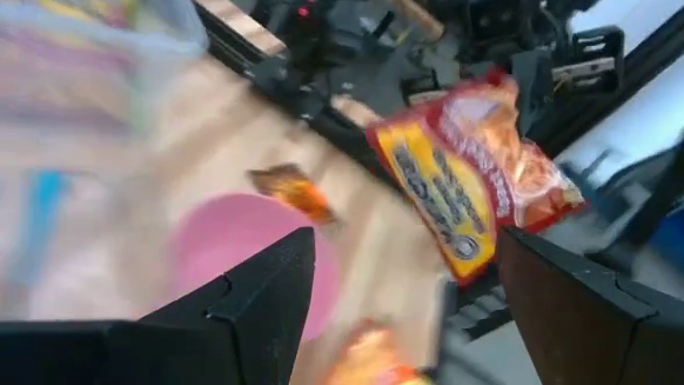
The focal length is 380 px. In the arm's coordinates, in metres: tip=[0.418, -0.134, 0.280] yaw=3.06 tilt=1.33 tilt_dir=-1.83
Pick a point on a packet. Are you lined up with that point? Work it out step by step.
Packet: pixel (481, 180)
Where the gripper would land if lowered vertically: below the picture
Offset right in the picture: about 0.081 m
Offset up in the picture: about 0.111 m
Picture right, in the arm's axes = (cos(yaw), sin(yaw)) = (cos(3.06), sin(3.06)) = (-0.997, 0.082)
Picture up, in the arm's axes = (-sin(yaw), cos(yaw)) = (-0.082, -0.997)
Move = offset right * picture right + offset up * picture up = 0.081 * (-0.997, 0.082) + 0.111 * (-0.082, -0.997) = (-0.090, -0.104) m
New position = tip + move = (0.418, -0.134) + (-0.090, -0.104) = (0.328, -0.238) m
Length of the move = sqrt((-0.090)^2 + (-0.104)^2) = 0.138 m
Lined up (within 0.02 m)? 0.138 >= 0.02, so no
